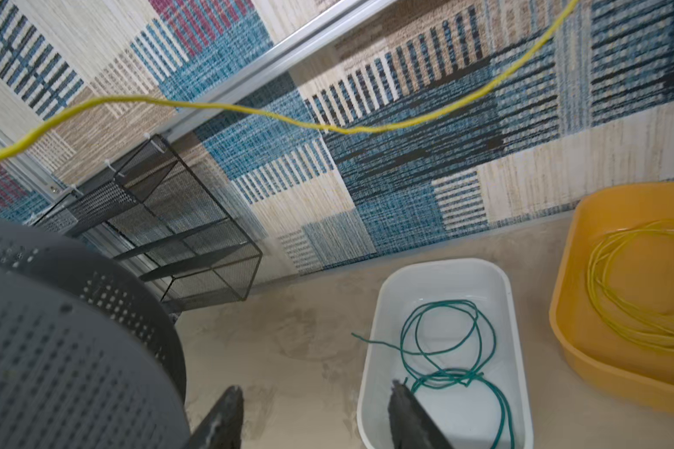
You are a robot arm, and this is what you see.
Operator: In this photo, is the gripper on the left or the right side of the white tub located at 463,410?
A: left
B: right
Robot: A
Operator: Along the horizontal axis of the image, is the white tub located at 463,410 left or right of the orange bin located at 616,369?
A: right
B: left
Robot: B
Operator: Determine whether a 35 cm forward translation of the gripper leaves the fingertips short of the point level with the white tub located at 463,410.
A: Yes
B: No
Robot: B
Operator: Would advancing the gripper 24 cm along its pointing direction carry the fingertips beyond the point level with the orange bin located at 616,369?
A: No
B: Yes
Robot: B
